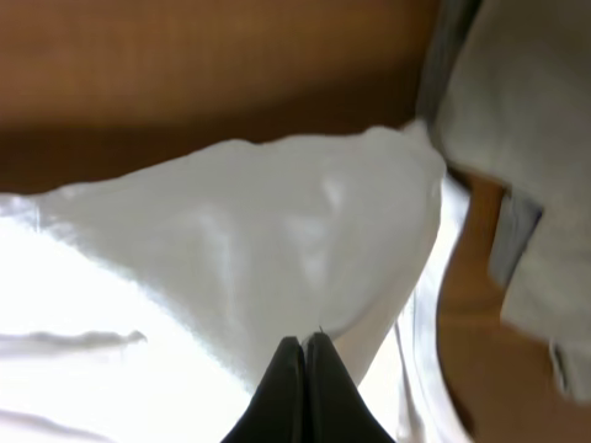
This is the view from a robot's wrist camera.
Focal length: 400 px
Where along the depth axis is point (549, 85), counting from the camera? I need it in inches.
approx. 6.0 inches
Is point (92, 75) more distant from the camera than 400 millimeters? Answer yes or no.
no
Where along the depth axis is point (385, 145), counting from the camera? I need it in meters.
approx. 0.195 meters
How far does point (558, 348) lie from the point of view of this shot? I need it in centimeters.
approx. 22.6 centimeters
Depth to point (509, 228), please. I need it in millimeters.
approx. 200 millimeters
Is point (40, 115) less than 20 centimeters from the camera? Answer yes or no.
no
